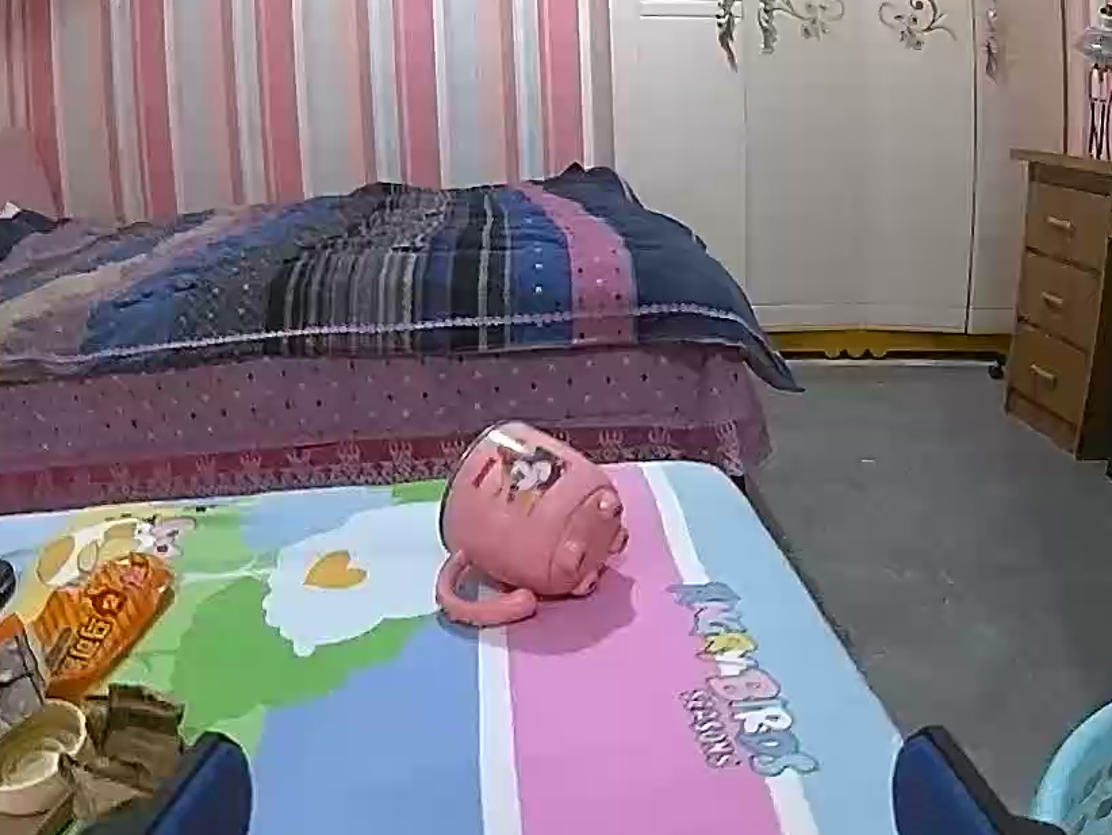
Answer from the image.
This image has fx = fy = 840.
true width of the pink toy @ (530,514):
0.09 meters.
